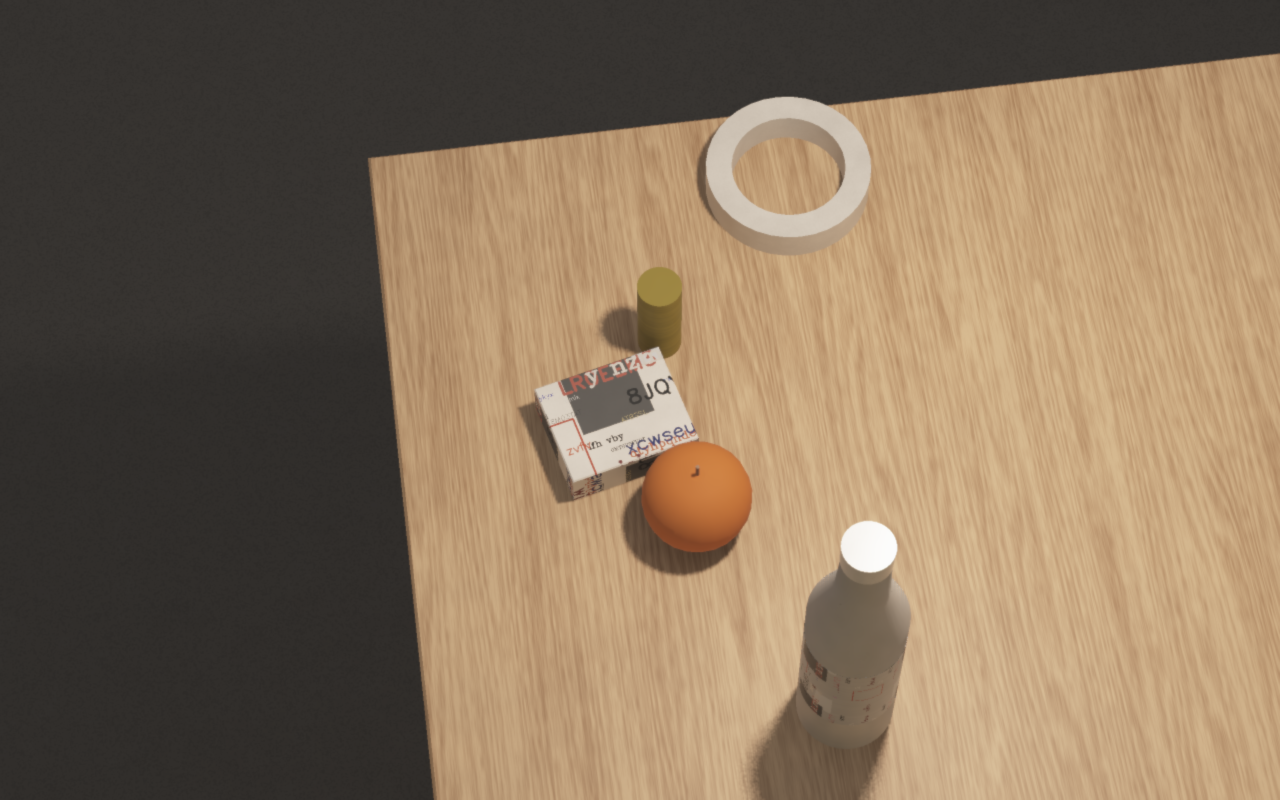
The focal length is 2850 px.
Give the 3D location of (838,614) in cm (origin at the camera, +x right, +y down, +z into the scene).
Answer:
(11.1, 12.0, 159.1)

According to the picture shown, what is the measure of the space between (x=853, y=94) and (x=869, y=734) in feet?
4.37

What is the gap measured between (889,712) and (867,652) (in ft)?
0.40

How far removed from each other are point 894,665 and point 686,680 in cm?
16.7

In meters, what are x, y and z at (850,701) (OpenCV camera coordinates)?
(0.123, 0.176, 1.663)

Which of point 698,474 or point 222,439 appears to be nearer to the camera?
point 698,474

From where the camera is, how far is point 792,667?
175.8cm

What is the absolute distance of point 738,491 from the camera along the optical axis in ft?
5.75

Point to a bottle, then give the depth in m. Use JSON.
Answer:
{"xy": [854, 643], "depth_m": 1.600}

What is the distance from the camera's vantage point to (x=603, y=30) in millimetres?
2984

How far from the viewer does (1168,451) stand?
5.985ft

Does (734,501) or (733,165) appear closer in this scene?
(734,501)

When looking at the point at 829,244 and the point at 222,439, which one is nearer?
the point at 829,244

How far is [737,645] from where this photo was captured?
5.789 ft

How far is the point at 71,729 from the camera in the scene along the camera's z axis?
2629 millimetres

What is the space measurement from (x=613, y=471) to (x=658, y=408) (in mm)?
51

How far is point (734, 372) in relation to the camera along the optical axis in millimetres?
1853

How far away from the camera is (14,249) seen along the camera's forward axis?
2.87m
